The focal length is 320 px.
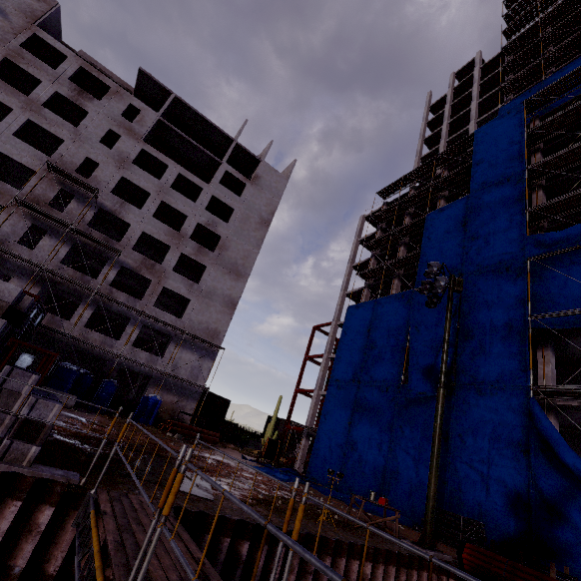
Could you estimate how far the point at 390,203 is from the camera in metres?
39.6

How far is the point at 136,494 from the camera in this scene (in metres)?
6.49

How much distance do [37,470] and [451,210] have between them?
29.8 metres

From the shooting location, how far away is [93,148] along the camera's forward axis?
30.0 m

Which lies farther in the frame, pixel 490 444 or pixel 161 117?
pixel 161 117

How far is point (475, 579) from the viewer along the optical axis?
6.65ft

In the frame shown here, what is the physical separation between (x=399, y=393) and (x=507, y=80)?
4026 cm

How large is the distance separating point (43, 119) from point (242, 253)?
826 inches

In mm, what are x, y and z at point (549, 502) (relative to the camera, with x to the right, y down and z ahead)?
(11086, 9082, 13486)

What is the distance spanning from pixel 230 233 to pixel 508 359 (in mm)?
28196

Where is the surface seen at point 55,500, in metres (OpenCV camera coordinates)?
(-4.08, 3.65, 5.47)

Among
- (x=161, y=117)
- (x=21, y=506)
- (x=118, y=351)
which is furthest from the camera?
(x=161, y=117)

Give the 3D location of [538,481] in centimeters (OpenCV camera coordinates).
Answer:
(1107, 853, 1407)

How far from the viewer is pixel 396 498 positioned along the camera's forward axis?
18.9 meters

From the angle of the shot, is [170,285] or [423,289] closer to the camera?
[423,289]

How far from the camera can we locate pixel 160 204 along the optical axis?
34095 millimetres

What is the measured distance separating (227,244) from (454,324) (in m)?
24.0

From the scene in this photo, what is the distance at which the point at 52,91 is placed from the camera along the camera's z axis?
29238mm

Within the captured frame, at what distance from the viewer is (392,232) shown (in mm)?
32680

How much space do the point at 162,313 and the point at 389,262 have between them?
873 inches

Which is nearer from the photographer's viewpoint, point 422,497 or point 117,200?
point 422,497

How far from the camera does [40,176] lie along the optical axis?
27.2m

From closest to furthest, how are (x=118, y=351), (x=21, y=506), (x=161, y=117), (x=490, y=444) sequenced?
(x=21, y=506)
(x=490, y=444)
(x=118, y=351)
(x=161, y=117)
